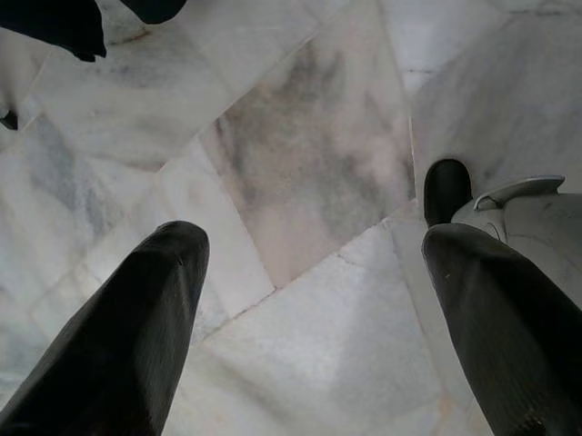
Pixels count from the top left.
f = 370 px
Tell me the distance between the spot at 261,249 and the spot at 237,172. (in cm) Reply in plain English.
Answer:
The distance of the spot at 261,249 from the spot at 237,172 is about 14.4 cm.
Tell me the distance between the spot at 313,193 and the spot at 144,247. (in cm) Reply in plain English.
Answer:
The distance of the spot at 313,193 from the spot at 144,247 is about 54.6 cm.
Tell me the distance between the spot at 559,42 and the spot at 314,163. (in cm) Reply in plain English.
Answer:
The distance of the spot at 559,42 from the spot at 314,163 is about 39.4 cm.
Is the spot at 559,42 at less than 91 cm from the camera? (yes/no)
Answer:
Yes.
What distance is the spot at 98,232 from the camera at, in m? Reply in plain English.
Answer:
Relative to the camera, the spot at 98,232 sits at a depth of 0.728 m.
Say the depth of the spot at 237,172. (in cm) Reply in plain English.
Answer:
From the viewpoint of this photo, the spot at 237,172 is 64.2 cm away.
